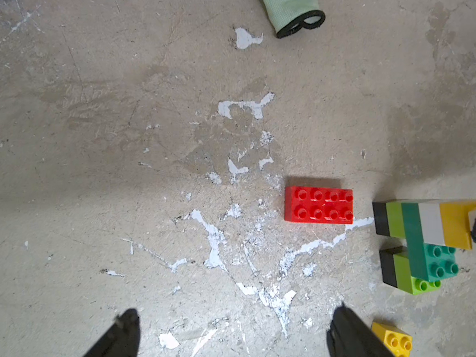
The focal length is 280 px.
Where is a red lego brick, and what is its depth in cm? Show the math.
Position in the image: (314, 205)
Edge pixels: (285, 203), (352, 207)
Size in pixels = √((352 − 285)² + (207 − 203)²) = 67 px
Physical size ≈ 6.7 cm
Depth = focal length × physical size / size in pixels = 280 × 6.7 / 67 = 28.0 cm
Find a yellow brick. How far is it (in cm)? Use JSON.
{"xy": [456, 210], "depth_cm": 20.9}
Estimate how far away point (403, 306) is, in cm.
29.3
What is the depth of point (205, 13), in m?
0.272
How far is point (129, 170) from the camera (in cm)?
24.1
